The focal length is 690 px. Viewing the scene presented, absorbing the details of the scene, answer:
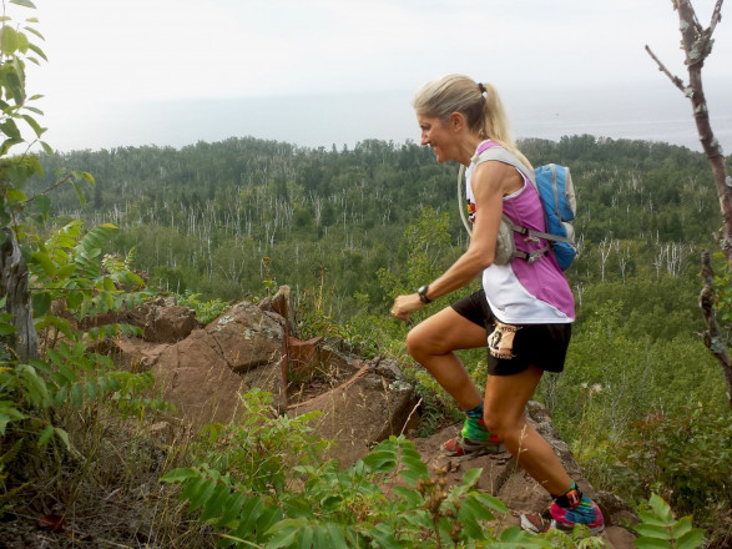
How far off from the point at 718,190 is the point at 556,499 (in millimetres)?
1979

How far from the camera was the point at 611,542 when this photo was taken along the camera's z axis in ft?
9.96

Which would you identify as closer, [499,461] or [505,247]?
[505,247]

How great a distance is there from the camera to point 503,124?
275 centimetres

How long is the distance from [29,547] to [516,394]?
1.75 meters

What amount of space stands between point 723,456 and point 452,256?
162 feet

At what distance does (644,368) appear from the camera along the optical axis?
999 inches

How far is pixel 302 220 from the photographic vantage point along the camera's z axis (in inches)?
3104

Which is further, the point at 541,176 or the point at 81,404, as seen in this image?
the point at 541,176

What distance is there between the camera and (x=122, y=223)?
71085 mm

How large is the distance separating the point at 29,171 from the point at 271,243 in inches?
2722

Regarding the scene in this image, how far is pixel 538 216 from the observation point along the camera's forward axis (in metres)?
2.67

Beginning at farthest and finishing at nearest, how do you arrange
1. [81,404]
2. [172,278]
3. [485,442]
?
[172,278] > [485,442] > [81,404]

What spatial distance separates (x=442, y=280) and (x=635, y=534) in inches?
63.3

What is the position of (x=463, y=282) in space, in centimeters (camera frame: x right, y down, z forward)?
(37, 3, 267)

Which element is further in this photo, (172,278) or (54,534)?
(172,278)

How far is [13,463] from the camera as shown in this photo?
222 centimetres

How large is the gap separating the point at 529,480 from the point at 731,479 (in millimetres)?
2104

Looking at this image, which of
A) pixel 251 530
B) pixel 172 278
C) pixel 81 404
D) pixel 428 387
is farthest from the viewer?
pixel 172 278

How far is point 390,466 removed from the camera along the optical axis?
172 cm

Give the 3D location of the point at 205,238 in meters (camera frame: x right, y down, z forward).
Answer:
(-16.73, -3.69, 71.31)

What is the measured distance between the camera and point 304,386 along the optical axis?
14.3ft

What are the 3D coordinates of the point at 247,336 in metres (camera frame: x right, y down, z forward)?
(-0.74, 0.38, 4.27)
